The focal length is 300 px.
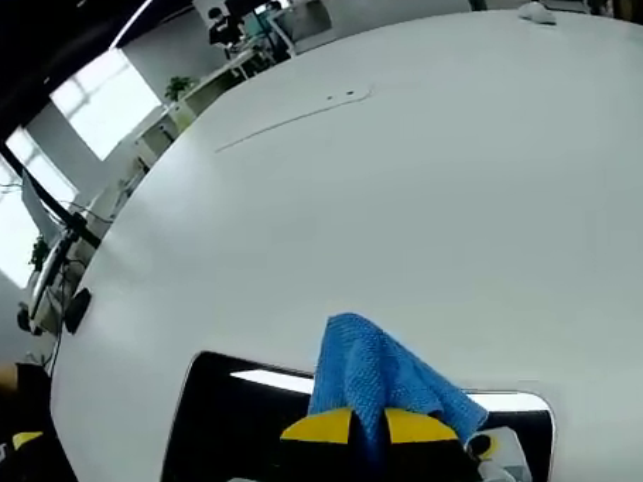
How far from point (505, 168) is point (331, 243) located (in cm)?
14.5

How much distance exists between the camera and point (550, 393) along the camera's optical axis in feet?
0.298

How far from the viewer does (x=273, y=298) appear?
209 millimetres

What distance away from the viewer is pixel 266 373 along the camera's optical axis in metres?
0.167

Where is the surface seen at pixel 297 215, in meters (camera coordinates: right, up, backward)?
(-0.021, 0.023, -0.261)

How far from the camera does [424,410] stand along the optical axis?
0.093 m

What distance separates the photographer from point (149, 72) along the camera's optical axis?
4.073m

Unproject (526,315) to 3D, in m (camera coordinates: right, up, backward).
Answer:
(0.103, -0.035, -0.120)

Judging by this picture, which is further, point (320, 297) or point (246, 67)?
point (246, 67)

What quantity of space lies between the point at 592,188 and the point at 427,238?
0.133 meters

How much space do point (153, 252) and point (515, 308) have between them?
1.415 feet

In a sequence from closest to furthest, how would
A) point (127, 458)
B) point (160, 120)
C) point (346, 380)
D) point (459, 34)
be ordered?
1. point (346, 380)
2. point (127, 458)
3. point (459, 34)
4. point (160, 120)

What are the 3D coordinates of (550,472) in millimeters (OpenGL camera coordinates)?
(94, -95, -66)

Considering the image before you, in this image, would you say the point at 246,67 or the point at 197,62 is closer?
the point at 246,67

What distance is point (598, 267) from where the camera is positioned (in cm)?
11.2

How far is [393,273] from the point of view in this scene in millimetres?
176

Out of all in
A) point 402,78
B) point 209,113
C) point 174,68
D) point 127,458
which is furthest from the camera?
point 174,68

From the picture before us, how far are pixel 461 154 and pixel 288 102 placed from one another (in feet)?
1.289

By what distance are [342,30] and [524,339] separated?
1.112m

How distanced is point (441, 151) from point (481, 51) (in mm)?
323

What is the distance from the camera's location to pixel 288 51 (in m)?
1.883

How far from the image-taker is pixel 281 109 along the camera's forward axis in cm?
50.4

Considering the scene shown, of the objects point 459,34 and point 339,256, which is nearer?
point 339,256
